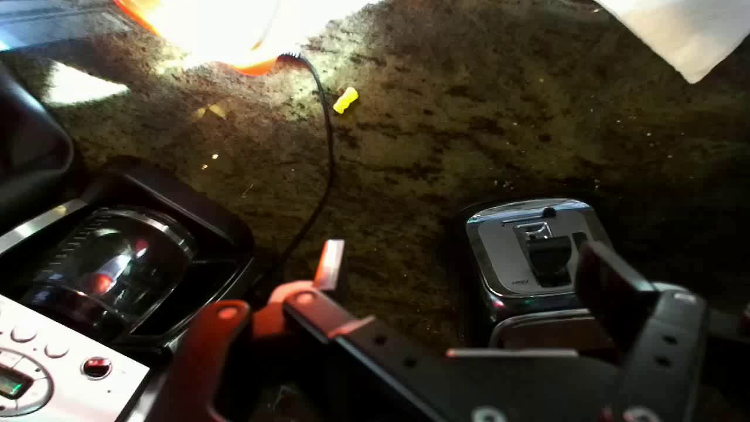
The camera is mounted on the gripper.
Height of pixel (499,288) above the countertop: 6 inches
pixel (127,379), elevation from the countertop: 9 inches
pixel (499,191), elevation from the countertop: 0 inches
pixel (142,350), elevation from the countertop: 8 inches
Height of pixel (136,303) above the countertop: 6 inches
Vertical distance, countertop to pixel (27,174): 2 inches
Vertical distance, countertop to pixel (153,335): 8 inches
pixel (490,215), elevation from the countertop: 2 inches
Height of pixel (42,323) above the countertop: 9 inches
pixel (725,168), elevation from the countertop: 0 inches
